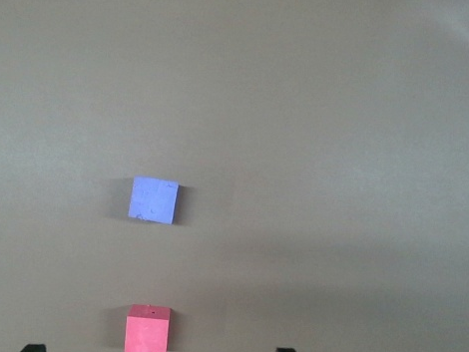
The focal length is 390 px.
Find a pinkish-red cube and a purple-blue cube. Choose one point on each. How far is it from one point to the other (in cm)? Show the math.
Pinkish-red cube: pixel (148, 321), depth ≈ 54.6 cm
Purple-blue cube: pixel (153, 203), depth ≈ 53.5 cm
Gap in the image plane ≈ 16.6 cm
Depth gap = 54.6 − 53.5 = 1.1 cm
Distance = √(gap in the image plane² + depth gap²) = √(16.6² + 1.1²) = 16.6 cm
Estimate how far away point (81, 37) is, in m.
0.57
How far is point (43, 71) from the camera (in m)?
0.58
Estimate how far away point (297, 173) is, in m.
0.59
